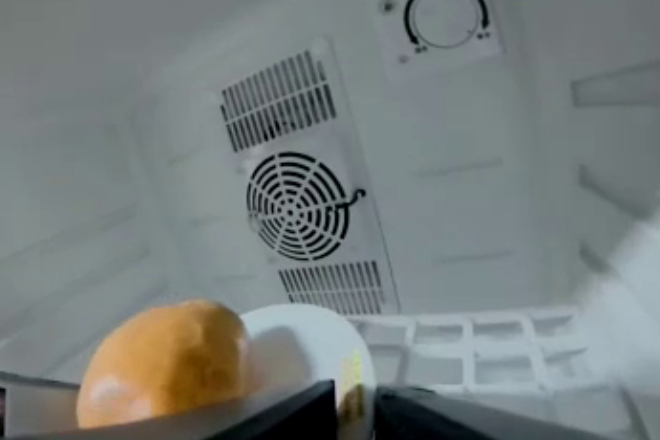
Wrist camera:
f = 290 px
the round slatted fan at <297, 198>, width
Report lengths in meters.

Looks like 0.076m.

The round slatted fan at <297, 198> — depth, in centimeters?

It's roughly 18.8cm from the lens.

